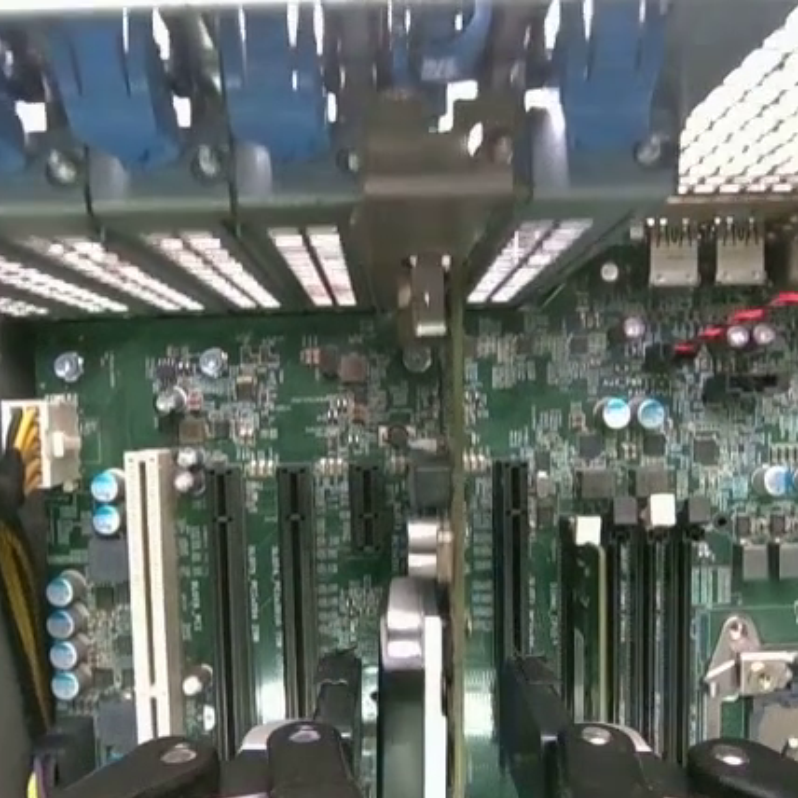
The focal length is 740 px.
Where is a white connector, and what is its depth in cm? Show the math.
Position in the image: (58, 411)
Opposite edges: (39, 400), (44, 487)
Size in pixels = √((44 - 39)² + (487 - 400)²) = 87 px
Physical size ≈ 2.3 cm
Depth = focal length · physical size / size in pixels = 740 · 2.3 / 87 = 19.6 cm
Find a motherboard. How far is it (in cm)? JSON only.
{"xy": [724, 530], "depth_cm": 21.4}
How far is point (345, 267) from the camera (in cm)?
14.7
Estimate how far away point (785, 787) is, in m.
0.090
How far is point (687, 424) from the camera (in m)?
0.211
